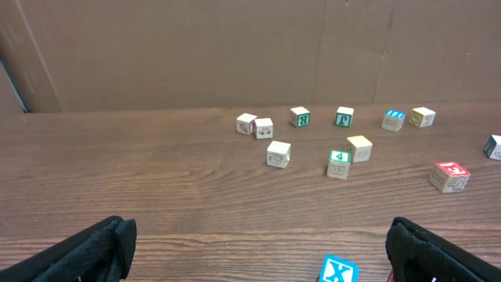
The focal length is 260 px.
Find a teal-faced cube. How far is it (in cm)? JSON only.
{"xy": [345, 112], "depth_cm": 50.7}
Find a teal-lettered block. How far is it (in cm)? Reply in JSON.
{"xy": [340, 270], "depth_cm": 22.2}
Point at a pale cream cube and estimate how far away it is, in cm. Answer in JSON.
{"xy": [279, 148], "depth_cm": 39.6}
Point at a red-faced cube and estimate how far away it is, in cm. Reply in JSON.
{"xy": [449, 176], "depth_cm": 33.2}
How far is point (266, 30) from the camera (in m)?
0.55
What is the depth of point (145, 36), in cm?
55.8
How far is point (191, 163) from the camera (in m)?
0.42
